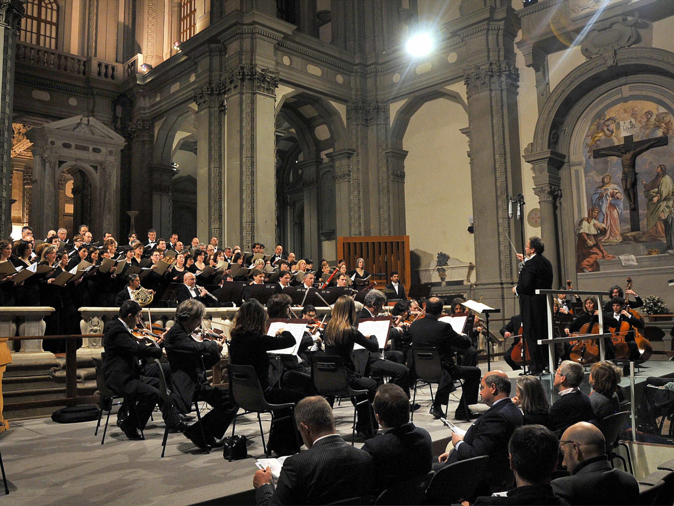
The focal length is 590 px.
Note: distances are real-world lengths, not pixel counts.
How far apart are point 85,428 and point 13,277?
271 centimetres

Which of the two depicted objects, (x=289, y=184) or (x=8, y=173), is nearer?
(x=8, y=173)

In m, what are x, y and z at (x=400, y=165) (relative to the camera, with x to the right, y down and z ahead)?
(2.01, -2.80, 18.80)

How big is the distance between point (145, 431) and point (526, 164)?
42.3 feet

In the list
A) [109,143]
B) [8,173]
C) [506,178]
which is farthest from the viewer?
[109,143]

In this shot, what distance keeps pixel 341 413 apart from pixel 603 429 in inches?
139

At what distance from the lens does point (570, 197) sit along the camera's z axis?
610 inches

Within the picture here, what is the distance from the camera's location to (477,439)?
3732 mm

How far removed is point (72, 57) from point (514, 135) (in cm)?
1481

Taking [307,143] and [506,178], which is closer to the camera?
[506,178]

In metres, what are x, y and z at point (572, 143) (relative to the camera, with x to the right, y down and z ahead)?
(6.19, -2.88, 15.57)

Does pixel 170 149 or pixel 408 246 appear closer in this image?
pixel 408 246

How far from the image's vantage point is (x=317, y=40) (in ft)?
58.0

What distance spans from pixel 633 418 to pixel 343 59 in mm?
15441

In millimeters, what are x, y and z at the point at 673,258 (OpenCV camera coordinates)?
(7601, 118, 13428)

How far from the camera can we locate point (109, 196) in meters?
18.6

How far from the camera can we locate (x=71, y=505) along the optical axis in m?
3.70

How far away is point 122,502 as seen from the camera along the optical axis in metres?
3.79

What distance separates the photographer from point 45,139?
1705 cm

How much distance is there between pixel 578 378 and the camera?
4.46 meters

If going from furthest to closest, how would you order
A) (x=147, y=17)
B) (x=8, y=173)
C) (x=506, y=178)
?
1. (x=147, y=17)
2. (x=506, y=178)
3. (x=8, y=173)

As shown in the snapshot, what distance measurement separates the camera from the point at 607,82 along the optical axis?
14.9 m

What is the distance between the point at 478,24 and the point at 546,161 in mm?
4196
